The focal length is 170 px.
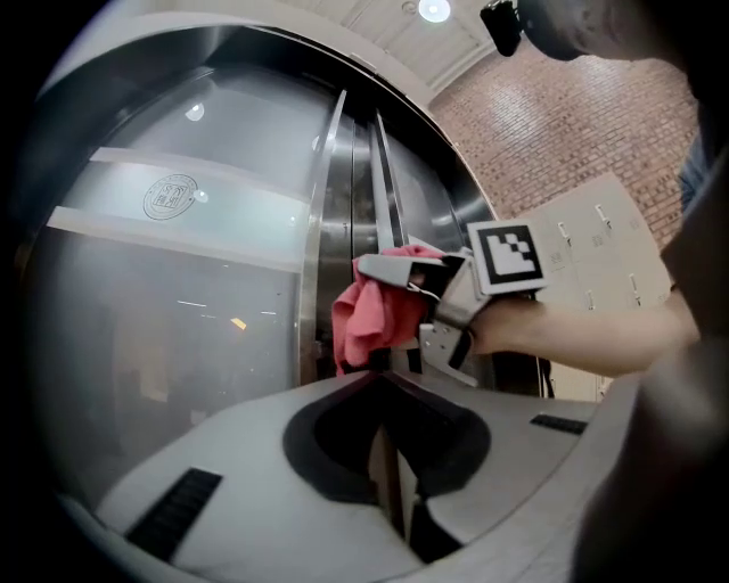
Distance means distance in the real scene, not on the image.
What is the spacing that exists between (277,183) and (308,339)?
0.397m

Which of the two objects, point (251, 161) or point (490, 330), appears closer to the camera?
point (490, 330)

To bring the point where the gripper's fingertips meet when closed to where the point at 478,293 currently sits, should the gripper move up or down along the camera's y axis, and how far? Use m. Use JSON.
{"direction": "up", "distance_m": 0.048}

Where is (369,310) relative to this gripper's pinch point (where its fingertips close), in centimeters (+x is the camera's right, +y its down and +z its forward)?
(-1.1, -3.0, 6.5)

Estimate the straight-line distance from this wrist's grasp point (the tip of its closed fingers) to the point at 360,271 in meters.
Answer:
0.111

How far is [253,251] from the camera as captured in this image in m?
0.297

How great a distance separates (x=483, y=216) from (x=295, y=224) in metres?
1.137

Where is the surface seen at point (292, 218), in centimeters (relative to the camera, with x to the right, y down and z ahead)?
(-19.0, -16.3, 36.5)

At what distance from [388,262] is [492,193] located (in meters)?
1.959

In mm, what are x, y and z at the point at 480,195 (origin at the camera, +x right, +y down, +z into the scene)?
(744, -640, 997)

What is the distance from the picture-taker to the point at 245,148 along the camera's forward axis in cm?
33.1

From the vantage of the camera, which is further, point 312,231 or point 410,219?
point 410,219

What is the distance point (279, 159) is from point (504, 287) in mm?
587

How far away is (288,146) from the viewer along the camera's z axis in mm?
421

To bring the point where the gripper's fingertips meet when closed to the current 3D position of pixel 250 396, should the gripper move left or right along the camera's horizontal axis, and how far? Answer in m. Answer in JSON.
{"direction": "left", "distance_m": 0.213}

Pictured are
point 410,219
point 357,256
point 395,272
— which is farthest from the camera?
point 410,219

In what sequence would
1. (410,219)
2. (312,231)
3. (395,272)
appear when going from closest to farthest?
(395,272) < (312,231) < (410,219)

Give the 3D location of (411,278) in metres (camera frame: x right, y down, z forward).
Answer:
(0.038, -0.009, 0.165)

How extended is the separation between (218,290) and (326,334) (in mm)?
212

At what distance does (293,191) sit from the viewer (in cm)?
38.7

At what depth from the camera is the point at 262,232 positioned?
12.46 inches

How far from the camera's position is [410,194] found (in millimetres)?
797

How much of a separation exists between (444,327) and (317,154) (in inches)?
25.18

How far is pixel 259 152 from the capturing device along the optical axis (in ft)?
1.167

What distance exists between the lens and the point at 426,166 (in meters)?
1.129

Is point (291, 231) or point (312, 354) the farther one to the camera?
point (291, 231)

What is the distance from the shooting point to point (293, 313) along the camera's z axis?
309 mm
